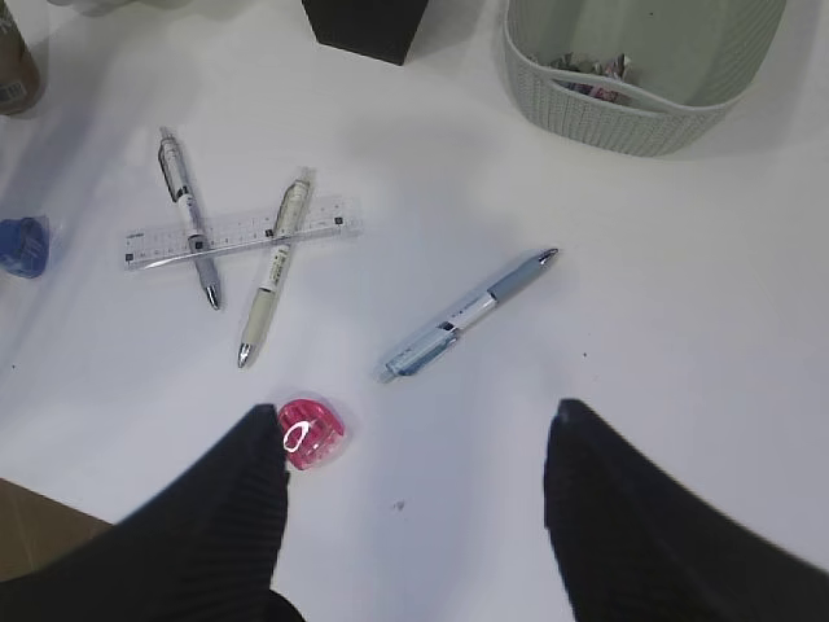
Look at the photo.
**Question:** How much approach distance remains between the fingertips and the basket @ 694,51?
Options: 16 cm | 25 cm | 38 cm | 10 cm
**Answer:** 38 cm

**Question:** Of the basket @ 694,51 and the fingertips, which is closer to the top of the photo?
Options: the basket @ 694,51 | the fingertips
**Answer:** the basket @ 694,51

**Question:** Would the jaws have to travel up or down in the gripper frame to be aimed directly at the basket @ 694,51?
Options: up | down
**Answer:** up

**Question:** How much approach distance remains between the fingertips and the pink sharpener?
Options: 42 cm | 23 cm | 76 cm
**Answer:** 23 cm

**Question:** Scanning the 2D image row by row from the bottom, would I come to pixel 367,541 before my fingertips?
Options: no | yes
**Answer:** yes

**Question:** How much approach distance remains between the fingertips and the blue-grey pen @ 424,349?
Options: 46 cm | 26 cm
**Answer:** 26 cm

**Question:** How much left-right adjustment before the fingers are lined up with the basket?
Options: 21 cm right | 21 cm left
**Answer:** 21 cm right

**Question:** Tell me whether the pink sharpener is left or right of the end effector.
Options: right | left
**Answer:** left

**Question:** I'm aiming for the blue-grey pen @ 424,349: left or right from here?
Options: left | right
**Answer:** right

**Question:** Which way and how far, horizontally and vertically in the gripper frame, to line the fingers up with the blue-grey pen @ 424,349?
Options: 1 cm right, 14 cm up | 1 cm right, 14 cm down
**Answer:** 1 cm right, 14 cm down

